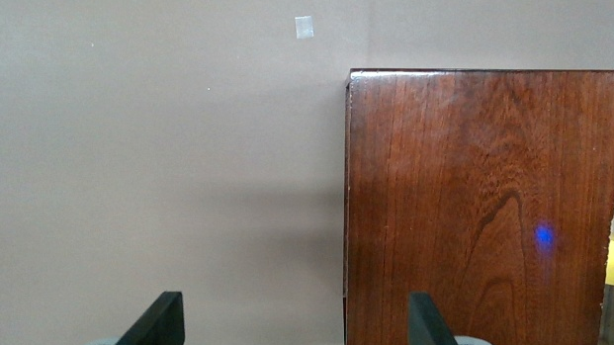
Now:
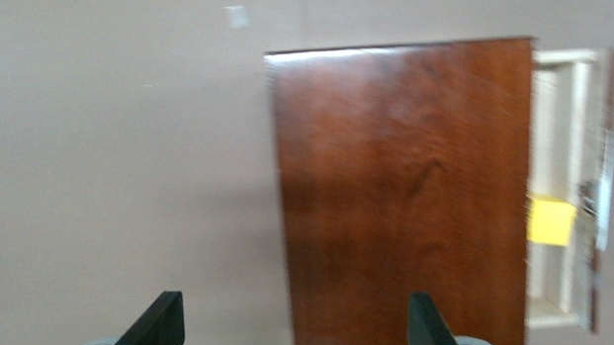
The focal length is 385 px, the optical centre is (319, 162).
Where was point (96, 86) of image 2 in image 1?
[160, 86]
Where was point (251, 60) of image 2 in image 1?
[314, 71]
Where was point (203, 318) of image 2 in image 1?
[241, 325]
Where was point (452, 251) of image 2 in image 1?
[520, 286]
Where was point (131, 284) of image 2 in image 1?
[174, 283]
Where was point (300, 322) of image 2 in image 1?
[355, 344]
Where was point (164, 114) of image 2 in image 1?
[223, 118]
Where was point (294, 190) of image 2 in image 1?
[363, 209]
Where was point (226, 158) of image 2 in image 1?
[280, 167]
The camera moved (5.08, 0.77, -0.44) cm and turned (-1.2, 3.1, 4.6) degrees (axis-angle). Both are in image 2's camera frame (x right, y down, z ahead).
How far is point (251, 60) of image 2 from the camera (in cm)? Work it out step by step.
Same point in image 1: (314, 71)
Lens distortion: small
With the camera's turn undone = (314, 71) rotated by (1.2, -3.1, -4.6) degrees = (285, 64)
Shift in x = 285 - 251 = 34 px
Pixels from centre = 285 - 319 = -34 px
Depth = (focal length · move right - pixels from centre · move ahead) / shift = (385 · 5.08 - (-34) · (-0.44)) / 34 = (1955.8 - 14.96) / 34 = 1940.84 / 34 = 57.1 cm
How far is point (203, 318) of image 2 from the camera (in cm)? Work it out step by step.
Same point in image 1: (241, 325)
Lens distortion: small
With the camera's turn undone = (241, 325) rotated by (1.2, -3.1, -4.6) degrees = (233, 324)
Shift in x = 233 - 203 = 30 px
Pixels from centre = 233 - 319 = -86 px
Depth = (focal length · move right - pixels from centre · move ahead) / shift = (385 · 5.08 - (-86) · (-0.44)) / 30 = (1955.8 - 37.84) / 30 = 1917.96 / 30 = 63.9 cm
